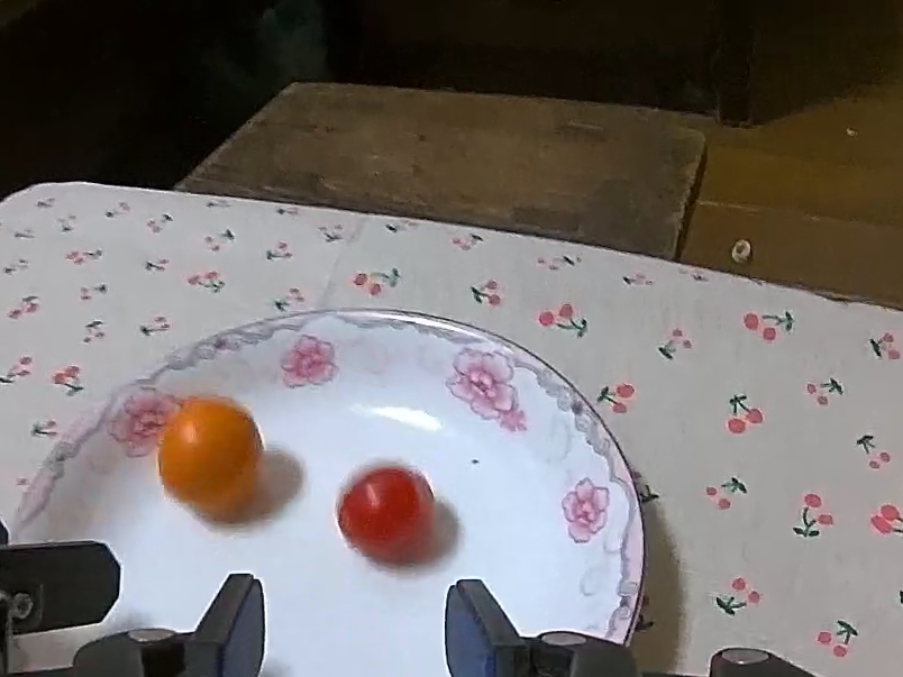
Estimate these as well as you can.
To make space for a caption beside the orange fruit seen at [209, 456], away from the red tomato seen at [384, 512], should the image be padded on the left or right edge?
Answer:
left
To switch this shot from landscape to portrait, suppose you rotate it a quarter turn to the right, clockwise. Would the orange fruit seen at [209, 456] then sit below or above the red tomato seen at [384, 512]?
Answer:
above
